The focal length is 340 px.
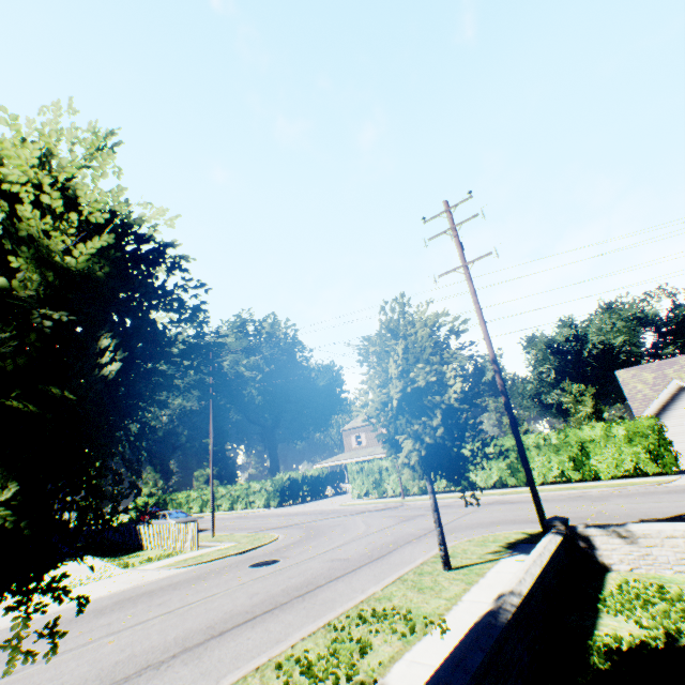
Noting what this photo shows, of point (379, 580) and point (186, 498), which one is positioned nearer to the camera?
point (379, 580)

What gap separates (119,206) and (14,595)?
151 inches

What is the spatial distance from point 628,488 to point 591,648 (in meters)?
16.0

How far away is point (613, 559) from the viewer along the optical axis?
7.12 m

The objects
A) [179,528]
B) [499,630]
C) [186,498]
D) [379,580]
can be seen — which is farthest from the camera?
[186,498]

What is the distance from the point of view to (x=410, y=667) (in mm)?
4652

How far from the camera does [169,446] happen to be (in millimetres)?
75375

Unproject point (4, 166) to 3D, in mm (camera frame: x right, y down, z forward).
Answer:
(-3584, -1868, 3635)

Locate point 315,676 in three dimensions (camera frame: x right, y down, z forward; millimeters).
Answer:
(-374, 4581, 4691)

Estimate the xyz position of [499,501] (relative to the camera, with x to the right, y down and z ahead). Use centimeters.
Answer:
(847, 859, 1850)

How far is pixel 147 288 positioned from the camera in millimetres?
3355

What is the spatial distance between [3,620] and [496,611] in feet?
44.8

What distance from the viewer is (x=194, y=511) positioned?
44.3 m

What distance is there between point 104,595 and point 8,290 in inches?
504

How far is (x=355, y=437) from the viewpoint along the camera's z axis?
46.6 m

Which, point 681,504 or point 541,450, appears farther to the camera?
point 541,450

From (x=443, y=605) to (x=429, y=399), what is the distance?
13.1ft

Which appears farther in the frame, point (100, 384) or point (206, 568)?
point (206, 568)

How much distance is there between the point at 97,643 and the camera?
23.8ft

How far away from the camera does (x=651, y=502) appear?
12.8 meters

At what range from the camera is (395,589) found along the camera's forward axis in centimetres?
759

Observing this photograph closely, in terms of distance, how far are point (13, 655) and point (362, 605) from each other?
5646mm

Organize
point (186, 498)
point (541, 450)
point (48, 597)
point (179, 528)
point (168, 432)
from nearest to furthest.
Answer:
point (48, 597) → point (179, 528) → point (541, 450) → point (186, 498) → point (168, 432)
